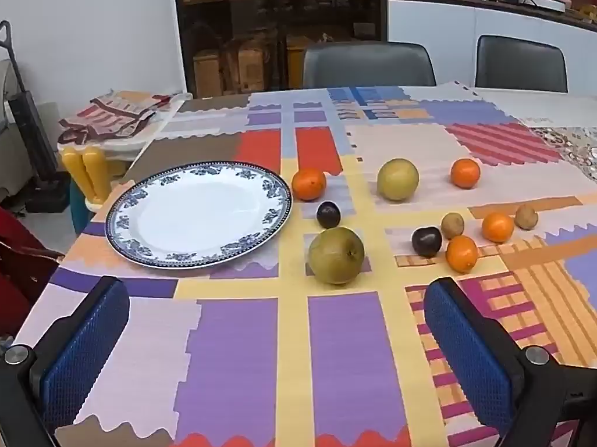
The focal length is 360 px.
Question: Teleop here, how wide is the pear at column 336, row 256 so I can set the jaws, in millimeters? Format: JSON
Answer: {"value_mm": 49}

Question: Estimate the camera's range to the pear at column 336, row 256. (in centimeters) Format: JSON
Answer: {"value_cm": 27.9}

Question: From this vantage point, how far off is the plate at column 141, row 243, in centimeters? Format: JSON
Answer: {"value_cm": 35.0}

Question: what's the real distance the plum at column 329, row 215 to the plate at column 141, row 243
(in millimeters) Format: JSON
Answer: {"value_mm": 197}

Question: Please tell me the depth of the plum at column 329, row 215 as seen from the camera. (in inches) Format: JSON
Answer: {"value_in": 14.3}

